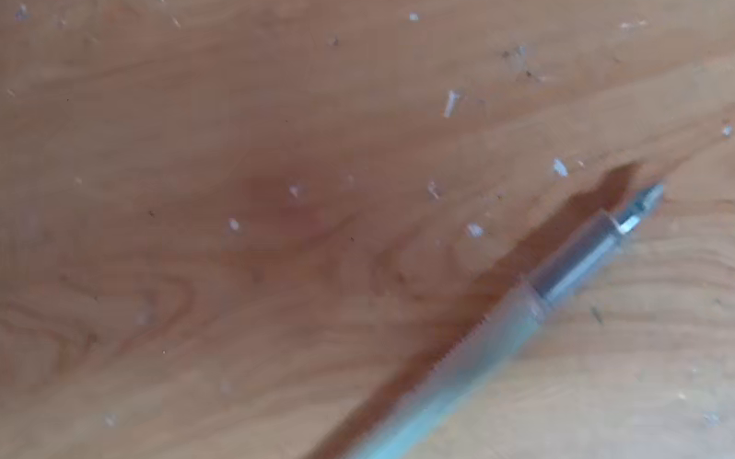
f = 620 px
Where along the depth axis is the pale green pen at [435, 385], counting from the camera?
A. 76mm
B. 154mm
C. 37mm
B
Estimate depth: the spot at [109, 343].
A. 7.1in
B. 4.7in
A
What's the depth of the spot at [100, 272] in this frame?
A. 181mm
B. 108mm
A
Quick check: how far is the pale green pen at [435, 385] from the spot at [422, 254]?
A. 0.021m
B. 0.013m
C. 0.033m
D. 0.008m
C
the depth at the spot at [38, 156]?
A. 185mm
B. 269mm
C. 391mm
A
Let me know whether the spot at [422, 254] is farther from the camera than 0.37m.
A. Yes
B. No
B
